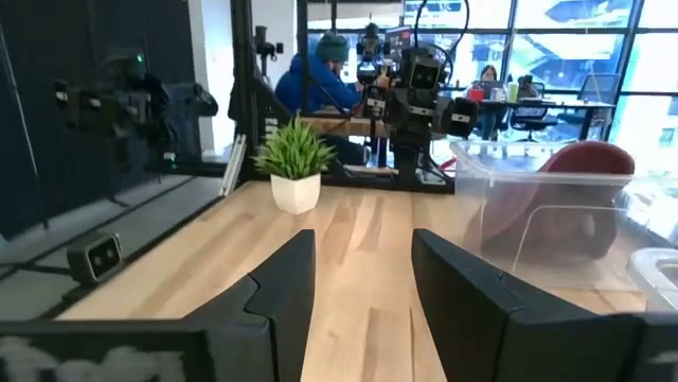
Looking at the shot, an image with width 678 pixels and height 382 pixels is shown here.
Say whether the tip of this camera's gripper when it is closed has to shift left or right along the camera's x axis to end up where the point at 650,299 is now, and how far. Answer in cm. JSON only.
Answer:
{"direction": "right", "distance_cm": 15.1}

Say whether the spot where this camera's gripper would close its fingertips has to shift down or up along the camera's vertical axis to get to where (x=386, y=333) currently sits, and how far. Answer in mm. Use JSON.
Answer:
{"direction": "down", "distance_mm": 125}

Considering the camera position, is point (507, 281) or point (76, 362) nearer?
point (76, 362)

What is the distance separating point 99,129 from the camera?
0.68m

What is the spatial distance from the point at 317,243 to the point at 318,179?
0.15 m

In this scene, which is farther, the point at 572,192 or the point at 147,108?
the point at 147,108

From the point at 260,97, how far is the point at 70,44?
2.36m

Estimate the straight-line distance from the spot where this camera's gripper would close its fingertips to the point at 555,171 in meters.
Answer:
0.35

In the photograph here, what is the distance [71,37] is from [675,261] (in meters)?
3.08

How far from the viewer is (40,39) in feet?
6.95

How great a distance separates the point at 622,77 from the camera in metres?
3.95

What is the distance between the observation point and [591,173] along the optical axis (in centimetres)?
37.3

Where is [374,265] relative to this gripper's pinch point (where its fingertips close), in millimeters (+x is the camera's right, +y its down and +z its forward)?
(39, 81, 357)

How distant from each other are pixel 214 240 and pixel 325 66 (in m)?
1.75

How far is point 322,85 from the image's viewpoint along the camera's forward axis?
6.784 ft

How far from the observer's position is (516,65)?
4.03m

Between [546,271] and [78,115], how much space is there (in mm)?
842

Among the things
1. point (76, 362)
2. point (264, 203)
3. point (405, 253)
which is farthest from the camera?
point (264, 203)

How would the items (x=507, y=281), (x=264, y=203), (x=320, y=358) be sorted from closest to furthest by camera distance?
(x=507, y=281) → (x=320, y=358) → (x=264, y=203)

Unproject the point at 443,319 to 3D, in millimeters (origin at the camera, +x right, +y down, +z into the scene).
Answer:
(26, 31, 84)

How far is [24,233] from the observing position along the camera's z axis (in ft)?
7.34

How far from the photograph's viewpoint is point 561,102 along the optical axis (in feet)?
13.43

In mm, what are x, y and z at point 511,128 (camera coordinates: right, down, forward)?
(2123, -771, 4198)

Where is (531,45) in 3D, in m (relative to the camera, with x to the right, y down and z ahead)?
(2.246, -1.703, 3.961)

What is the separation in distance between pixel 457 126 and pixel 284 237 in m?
0.34

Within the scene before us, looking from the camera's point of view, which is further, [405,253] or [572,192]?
[405,253]

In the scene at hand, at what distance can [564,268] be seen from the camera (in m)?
0.41
